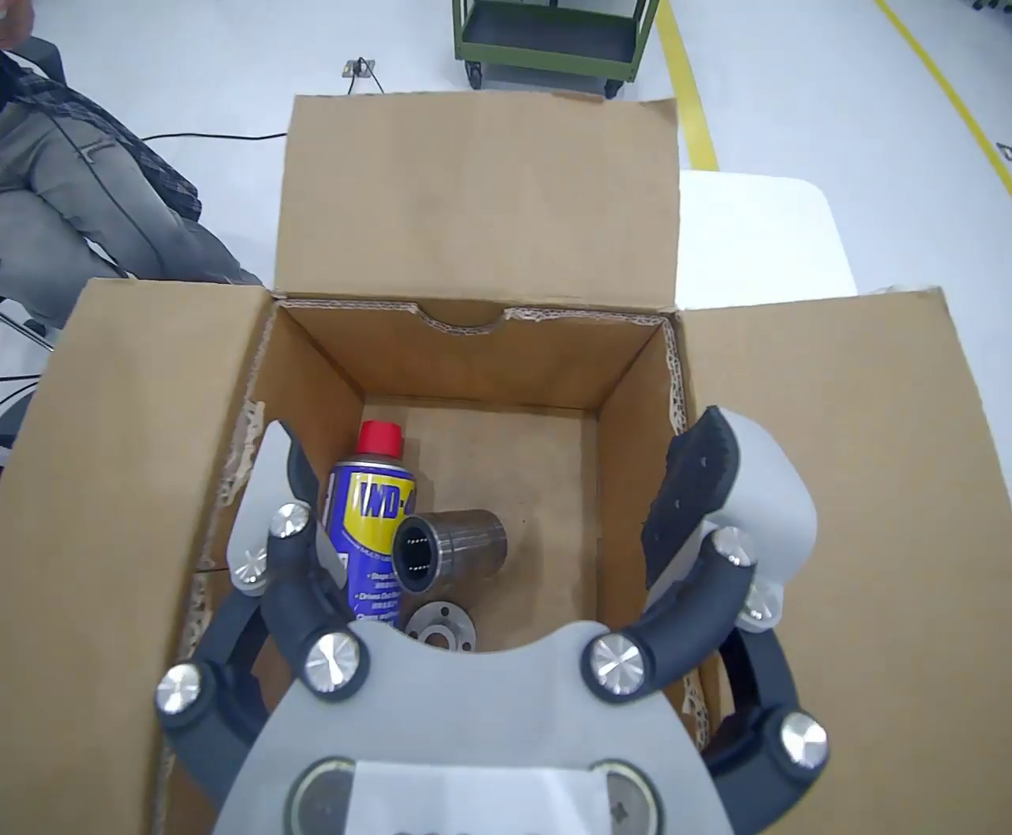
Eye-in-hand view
The width across the dull grey metal sleeve seen at (454,544) works out to 1.8 inches.
The longest side of the dull grey metal sleeve seen at (454,544) is approximately 3.3 inches.
Between the plain brown cardboard box seen at (474,196) and the dull grey metal sleeve seen at (454,544), the distance is 8.2 inches.
The scene depth at the blue-and-yellow spray can seen at (370,512) is 10.0 inches.
